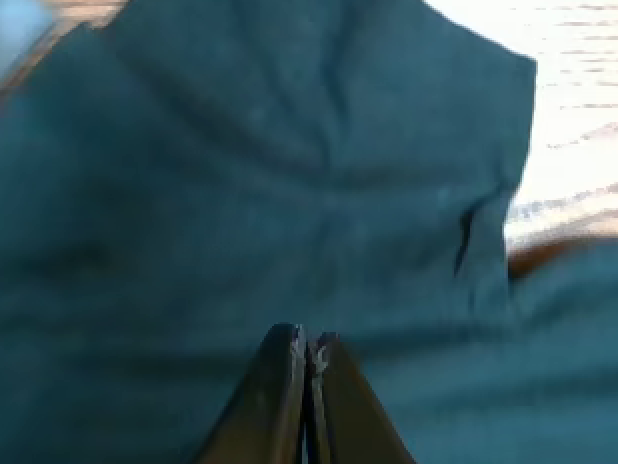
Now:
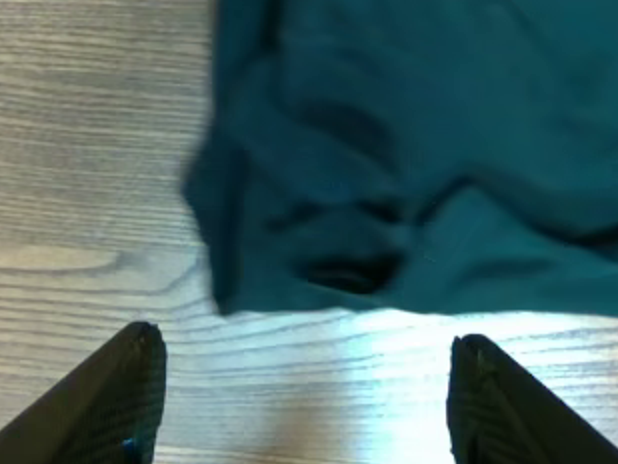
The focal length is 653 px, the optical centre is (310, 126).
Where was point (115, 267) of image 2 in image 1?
out of view
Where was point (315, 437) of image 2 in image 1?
out of view
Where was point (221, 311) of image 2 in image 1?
out of view
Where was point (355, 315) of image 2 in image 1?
out of view
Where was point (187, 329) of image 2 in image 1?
out of view
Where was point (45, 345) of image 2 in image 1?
out of view
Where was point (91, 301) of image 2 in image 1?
out of view
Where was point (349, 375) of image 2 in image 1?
out of view
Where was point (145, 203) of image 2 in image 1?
out of view
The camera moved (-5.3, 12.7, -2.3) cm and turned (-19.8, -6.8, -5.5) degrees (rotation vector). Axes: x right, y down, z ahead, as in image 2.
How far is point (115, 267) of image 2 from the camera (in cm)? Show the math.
Same point in image 1: out of view, so can't triangulate
Estimated depth ≈ 32.3 cm
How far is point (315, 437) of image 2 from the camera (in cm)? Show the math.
Same point in image 1: out of view, so can't triangulate
Estimated depth ≈ 35.0 cm
